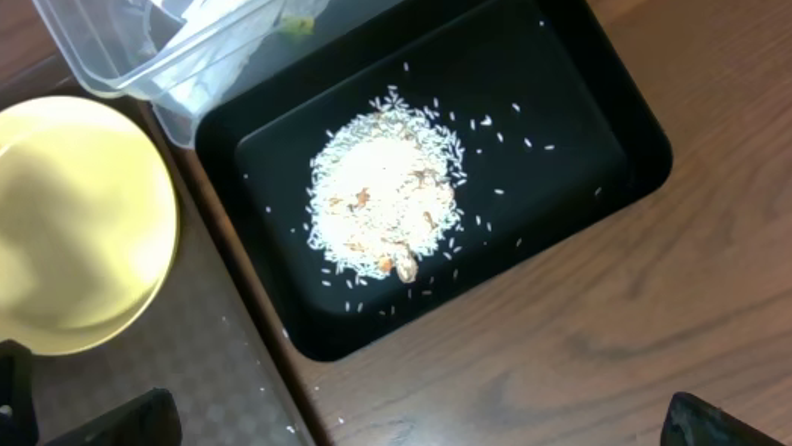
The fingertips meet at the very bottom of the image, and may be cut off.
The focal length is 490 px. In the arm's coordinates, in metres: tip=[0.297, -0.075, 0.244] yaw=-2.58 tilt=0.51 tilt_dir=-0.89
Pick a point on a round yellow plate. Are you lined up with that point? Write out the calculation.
Round yellow plate: pixel (58, 203)
Spot straight below the gripper: (440, 333)
Error right in the image: about -0.291 m
Error up in the image: about 0.093 m
Image right, in the arm's axes = (cos(yaw), sin(yaw)) = (cos(-2.58), sin(-2.58)) = (-0.846, -0.533)
Image up, in the arm's axes = (-sin(yaw), cos(yaw)) = (0.533, -0.846)
Move = error right * image right + error up * image up = -0.291 * (-0.846, -0.533) + 0.093 * (0.533, -0.846) = (0.296, 0.076) m
New position = tip + move = (0.297, -0.075) + (0.296, 0.076) = (0.593, 0.001) m
Length of the move = sqrt(0.296^2 + 0.076^2) = 0.306 m
Lined up (within 0.02 m)? 0.306 >= 0.02, so no
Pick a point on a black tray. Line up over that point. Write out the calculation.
Black tray: pixel (501, 46)
Spot straight below the gripper: (440, 333)
Error right in the image: about 0.043 m
Error up in the image: about 0.206 m
Image right, in the arm's axes = (cos(yaw), sin(yaw)) = (cos(-2.58), sin(-2.58)) = (-0.846, -0.533)
Image up, in the arm's axes = (-sin(yaw), cos(yaw)) = (0.533, -0.846)
Move = error right * image right + error up * image up = 0.043 * (-0.846, -0.533) + 0.206 * (0.533, -0.846) = (0.073, -0.197) m
New position = tip + move = (0.297, -0.075) + (0.073, -0.197) = (0.370, -0.272) m
Length of the move = sqrt(0.073^2 + (-0.197)^2) = 0.210 m
Lined up to begin with (within 0.02 m)? 0.210 >= 0.02, so no
